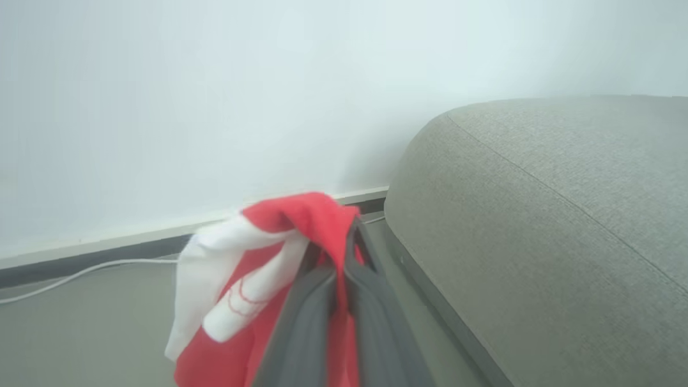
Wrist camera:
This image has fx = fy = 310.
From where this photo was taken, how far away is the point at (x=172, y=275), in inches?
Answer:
About 22.4 in.
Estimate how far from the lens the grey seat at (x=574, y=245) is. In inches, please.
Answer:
About 12.1 in.
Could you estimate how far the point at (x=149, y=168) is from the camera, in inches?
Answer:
About 19.4 in.
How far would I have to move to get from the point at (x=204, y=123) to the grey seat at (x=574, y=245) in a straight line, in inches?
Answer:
About 20.0 in.
